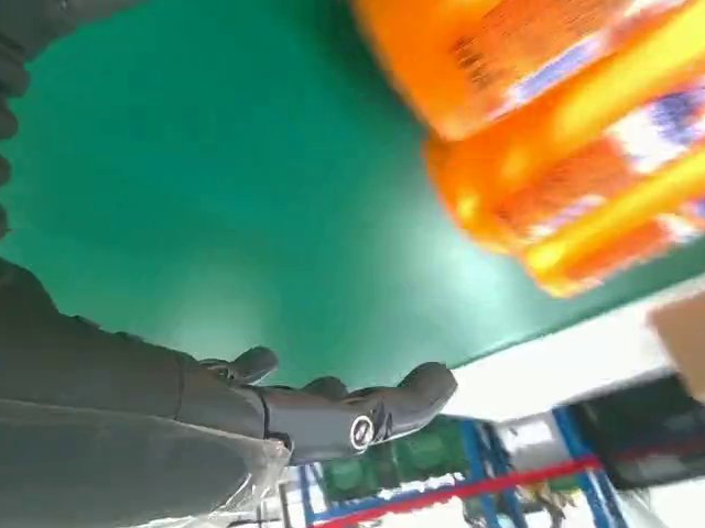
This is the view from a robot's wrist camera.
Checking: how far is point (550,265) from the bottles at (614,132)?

The distance of point (550,265) from the bottles at (614,132) is about 0.109 metres.

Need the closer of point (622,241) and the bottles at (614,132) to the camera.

Between point (622,241) and the bottles at (614,132), the one more in the foreground is the bottles at (614,132).

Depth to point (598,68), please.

The depth of point (598,68) is 0.188 metres.

